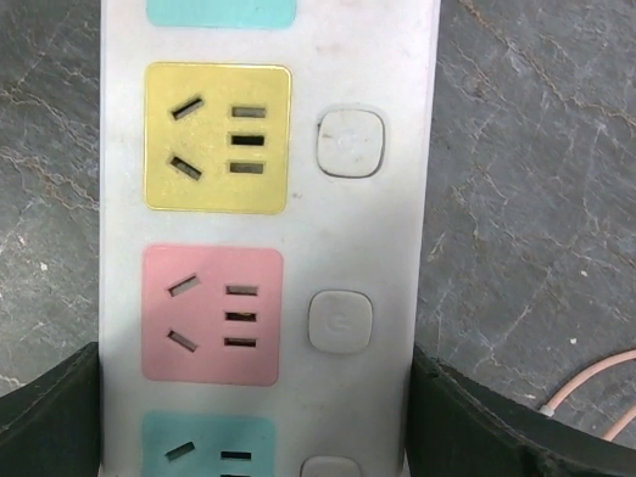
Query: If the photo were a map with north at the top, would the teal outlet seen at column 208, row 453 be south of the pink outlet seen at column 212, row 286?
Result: Yes.
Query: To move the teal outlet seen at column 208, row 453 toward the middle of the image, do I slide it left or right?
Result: Right.
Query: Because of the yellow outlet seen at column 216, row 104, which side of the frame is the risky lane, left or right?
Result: Left.
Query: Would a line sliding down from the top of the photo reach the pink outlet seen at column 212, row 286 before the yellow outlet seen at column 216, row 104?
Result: No.
